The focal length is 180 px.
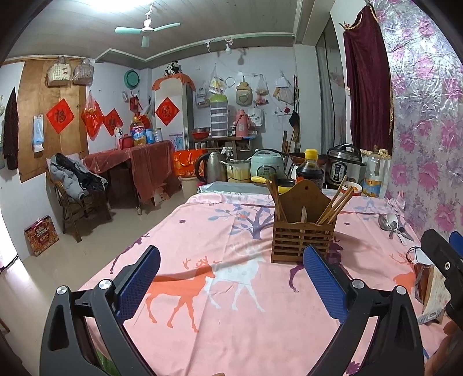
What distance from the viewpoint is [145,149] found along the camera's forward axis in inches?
65.74

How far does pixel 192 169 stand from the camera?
2167 millimetres

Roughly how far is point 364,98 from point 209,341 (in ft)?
4.590

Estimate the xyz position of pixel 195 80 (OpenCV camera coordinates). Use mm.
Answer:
(-601, -1868, 2363)

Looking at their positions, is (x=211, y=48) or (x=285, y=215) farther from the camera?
(x=211, y=48)

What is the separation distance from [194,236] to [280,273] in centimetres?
28.9

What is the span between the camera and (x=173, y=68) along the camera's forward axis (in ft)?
6.831

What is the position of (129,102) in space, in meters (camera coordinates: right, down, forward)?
(-1.732, -1.588, 2.329)

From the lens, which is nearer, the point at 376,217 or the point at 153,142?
the point at 376,217

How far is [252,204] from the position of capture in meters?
0.740

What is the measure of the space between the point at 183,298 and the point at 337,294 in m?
0.335

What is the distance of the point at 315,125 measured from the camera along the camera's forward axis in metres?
2.077

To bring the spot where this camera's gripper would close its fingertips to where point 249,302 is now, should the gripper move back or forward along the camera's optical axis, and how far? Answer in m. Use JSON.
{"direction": "forward", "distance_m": 0.177}

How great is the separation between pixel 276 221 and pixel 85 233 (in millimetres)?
1994

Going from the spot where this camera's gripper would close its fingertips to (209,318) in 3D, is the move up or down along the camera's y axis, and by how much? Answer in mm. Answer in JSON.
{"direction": "down", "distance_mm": 190}

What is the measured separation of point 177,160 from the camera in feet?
7.144

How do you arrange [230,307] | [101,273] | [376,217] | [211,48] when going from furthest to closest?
[211,48], [376,217], [101,273], [230,307]

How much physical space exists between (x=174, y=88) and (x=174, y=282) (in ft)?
8.626

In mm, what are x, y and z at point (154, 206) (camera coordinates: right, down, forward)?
(-966, 120, 2064)

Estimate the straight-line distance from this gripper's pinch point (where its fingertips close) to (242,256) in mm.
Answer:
328

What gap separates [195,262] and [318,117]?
2381mm

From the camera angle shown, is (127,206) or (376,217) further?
(127,206)

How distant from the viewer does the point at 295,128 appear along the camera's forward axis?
226.1 cm

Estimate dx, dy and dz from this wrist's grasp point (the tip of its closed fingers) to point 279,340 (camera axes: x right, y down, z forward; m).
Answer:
(0.081, 0.207, 0.088)

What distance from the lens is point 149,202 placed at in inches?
82.15

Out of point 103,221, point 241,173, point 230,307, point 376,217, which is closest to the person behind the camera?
point 230,307

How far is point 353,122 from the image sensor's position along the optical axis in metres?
0.945
